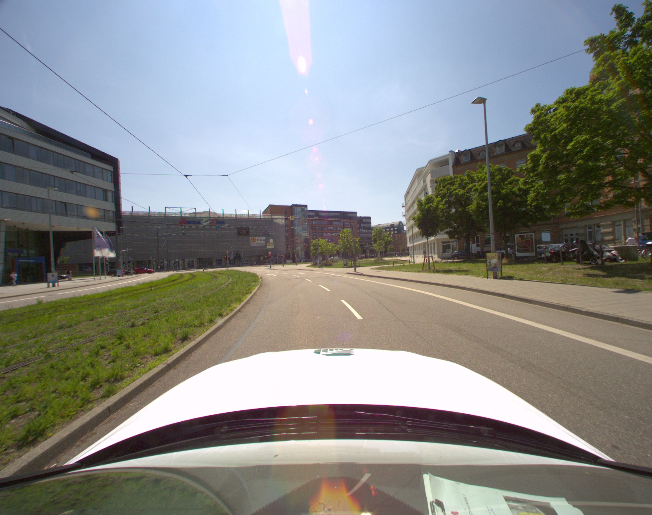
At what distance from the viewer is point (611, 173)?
12.2 m

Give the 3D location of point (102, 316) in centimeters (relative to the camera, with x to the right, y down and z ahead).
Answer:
(-686, 179, 732)

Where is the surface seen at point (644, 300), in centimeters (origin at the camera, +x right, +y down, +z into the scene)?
(767, 108, 597)

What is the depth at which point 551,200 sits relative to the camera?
45.5ft

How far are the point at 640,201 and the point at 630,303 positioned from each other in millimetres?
11440

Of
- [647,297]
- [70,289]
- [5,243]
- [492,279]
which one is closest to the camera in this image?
[647,297]

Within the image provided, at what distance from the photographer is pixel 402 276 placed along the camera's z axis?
56.6 feet

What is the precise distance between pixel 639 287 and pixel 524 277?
389 cm

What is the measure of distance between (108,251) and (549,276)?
4409 centimetres

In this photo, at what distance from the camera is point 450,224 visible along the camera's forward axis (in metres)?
32.6

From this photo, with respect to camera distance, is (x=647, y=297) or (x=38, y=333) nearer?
(x=38, y=333)

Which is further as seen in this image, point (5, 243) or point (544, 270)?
point (5, 243)

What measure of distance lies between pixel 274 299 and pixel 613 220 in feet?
127

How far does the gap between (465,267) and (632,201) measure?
32.4ft

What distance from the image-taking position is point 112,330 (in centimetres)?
567

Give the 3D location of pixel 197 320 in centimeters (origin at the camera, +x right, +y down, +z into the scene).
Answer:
(-327, 157, 600)

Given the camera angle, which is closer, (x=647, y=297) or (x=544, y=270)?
(x=647, y=297)

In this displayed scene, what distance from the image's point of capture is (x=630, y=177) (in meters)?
12.9

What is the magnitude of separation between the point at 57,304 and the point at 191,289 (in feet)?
17.7

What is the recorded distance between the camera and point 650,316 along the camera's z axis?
16.3 feet

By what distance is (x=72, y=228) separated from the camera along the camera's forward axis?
127 ft

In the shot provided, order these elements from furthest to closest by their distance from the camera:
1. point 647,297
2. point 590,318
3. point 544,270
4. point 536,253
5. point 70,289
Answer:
1. point 70,289
2. point 536,253
3. point 544,270
4. point 647,297
5. point 590,318

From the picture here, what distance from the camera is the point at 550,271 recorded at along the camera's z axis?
504 inches
